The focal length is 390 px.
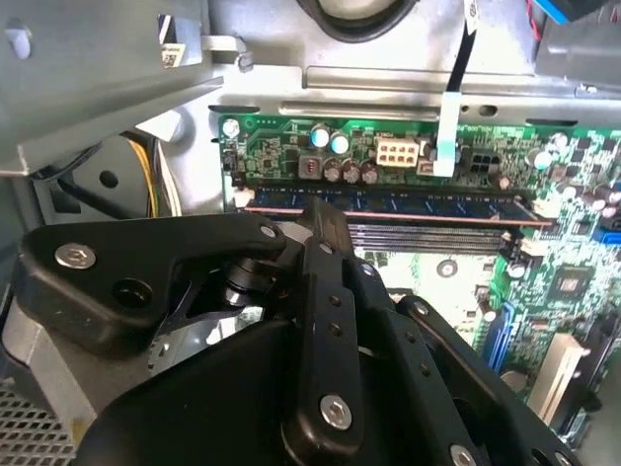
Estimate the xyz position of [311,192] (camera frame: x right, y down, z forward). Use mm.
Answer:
(0, -20, 188)

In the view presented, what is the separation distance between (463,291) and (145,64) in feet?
0.643

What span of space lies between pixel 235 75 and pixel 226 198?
6.0 cm

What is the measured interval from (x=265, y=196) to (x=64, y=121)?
11.3 centimetres

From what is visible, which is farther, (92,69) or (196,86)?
(196,86)

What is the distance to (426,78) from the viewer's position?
18.8 centimetres

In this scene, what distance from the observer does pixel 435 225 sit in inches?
7.94

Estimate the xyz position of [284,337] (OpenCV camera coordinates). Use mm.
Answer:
(-6, 22, 84)

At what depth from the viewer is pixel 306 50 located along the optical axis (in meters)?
0.184

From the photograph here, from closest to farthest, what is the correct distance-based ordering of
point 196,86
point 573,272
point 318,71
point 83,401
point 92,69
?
point 83,401
point 92,69
point 196,86
point 318,71
point 573,272

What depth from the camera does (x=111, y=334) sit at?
63mm

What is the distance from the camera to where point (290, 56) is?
0.609ft

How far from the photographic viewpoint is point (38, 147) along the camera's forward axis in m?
0.062

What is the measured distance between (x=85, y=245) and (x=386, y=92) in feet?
0.516

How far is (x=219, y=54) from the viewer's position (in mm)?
176

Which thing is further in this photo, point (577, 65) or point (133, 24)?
point (577, 65)

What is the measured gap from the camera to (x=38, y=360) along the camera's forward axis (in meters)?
0.066

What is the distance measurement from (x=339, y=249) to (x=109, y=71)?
0.080m

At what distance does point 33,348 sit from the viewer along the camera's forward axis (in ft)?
0.218

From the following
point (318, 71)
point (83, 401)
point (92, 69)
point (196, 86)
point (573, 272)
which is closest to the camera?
point (83, 401)

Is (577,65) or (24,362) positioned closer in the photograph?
(24,362)

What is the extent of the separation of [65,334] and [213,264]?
37 millimetres

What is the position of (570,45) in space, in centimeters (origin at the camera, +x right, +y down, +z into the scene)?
(10.5, -7.6, 15.7)
